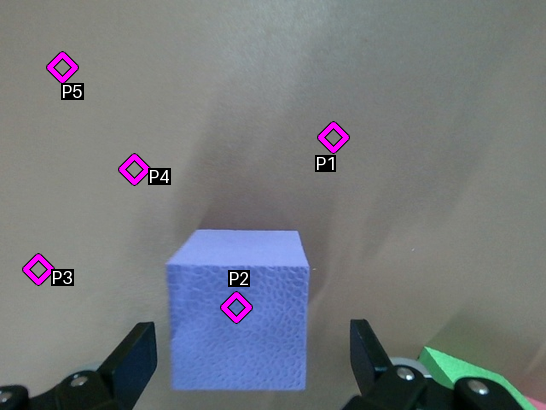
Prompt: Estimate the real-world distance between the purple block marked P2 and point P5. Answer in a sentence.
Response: They're about 15.8 centimetres apart.

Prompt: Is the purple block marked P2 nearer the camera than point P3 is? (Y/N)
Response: Y

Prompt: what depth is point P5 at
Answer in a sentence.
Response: I'd say 17.6 centimetres.

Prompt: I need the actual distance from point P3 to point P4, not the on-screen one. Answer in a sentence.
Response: I get 8.7 centimetres.

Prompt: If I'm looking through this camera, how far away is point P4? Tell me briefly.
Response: Somewhere near 18.8 centimetres.

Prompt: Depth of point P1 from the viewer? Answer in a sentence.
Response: It's about 18.7 centimetres away.

